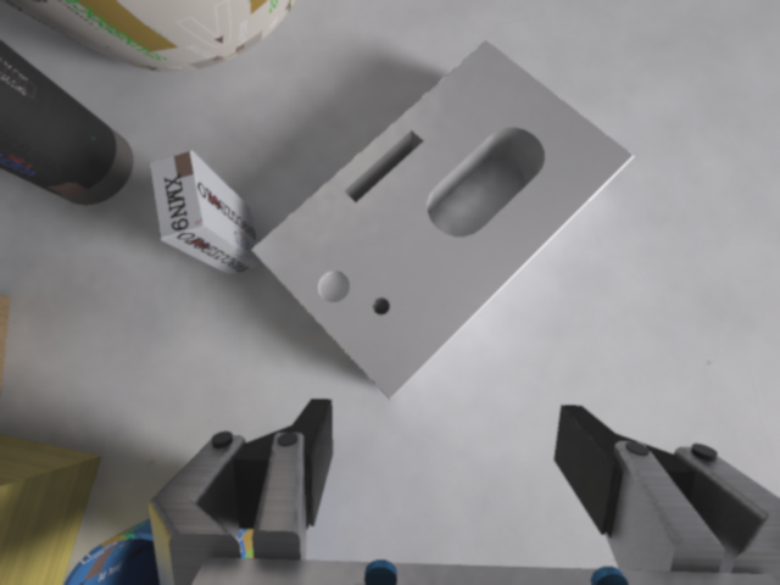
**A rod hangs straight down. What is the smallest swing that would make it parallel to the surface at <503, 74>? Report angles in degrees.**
90°

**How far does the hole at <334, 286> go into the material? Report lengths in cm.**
0.3 centimeters

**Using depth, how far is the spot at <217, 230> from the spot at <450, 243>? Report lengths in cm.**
11.6 centimeters

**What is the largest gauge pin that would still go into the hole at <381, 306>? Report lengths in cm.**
0.9 centimeters

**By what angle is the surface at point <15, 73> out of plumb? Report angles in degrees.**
1°

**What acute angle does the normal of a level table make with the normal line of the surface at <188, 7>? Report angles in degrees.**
74°

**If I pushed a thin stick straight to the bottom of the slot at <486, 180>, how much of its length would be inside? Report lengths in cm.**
3.2 centimeters

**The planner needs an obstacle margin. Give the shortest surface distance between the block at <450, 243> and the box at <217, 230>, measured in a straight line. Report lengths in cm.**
0.8 centimeters

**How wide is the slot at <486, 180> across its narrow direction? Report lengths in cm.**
3.4 centimeters

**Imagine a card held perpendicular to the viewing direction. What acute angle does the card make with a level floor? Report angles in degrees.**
12°

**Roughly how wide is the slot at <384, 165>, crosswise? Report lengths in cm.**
1.0 centimeters

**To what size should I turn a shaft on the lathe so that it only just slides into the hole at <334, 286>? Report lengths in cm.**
1.7 centimeters

